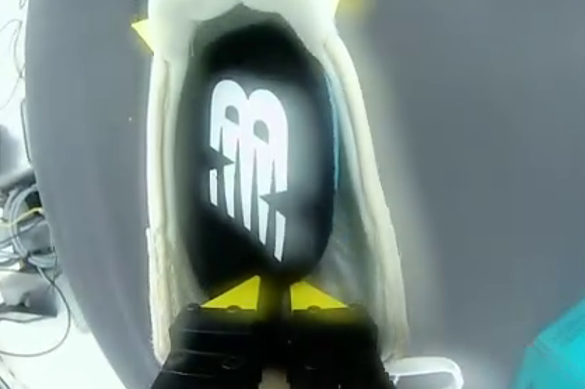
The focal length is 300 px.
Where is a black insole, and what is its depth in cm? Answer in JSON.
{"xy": [255, 175], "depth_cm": 10.4}
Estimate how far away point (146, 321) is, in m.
0.188
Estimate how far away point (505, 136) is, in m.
0.166
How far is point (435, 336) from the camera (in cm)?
18.1
